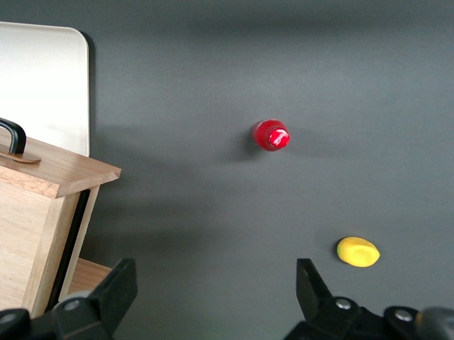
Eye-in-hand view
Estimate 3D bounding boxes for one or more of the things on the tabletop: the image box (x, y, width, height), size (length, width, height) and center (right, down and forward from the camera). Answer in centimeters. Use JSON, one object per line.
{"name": "red bottle", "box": [252, 120, 38, 32], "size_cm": [4.4, 3.8, 18.6], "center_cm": [6.5, -6.0, 45.9]}
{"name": "yellow lemon", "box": [337, 237, 43, 30], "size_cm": [7.8, 5.5, 3.5], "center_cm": [27.3, 17.1, 57.1]}

